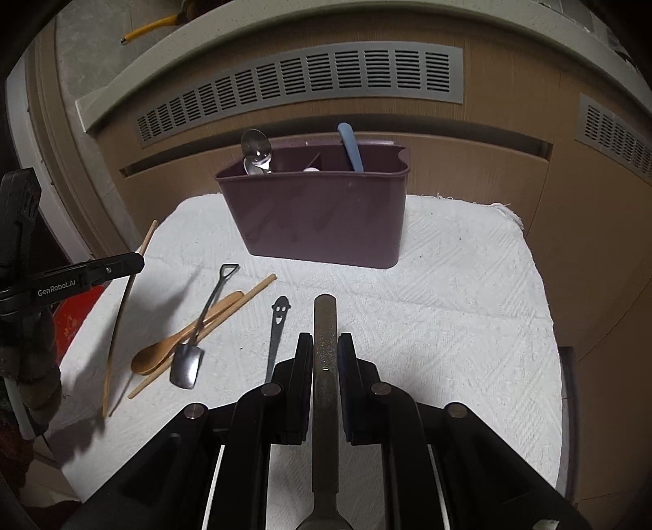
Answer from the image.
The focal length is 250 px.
Query: Find the distance between point (411, 381) and the camera. Roughly is fine.
Result: Approximately 7 inches.
Query: In this picture, how far from the camera is point (442, 396)? Roughly is fine.
Result: Somewhere near 6 inches.
Query: Which is closer to where the photo was taken from, point (177, 372) or point (466, 164)?
Result: Point (177, 372), I think.
Query: So is point (509, 170) further from the camera than 6 inches, would you say? Yes or no?
Result: yes
Query: What's the length of the vector from point (466, 164) to point (197, 342)? Roughly is fine.
Result: approx 16 inches
Query: Pick the nearer of point (287, 404) and point (197, 342).
Result: point (287, 404)
Query: Quick check: how far is point (442, 396) from point (411, 381)? Roughly is fine.
Result: roughly 1 inch
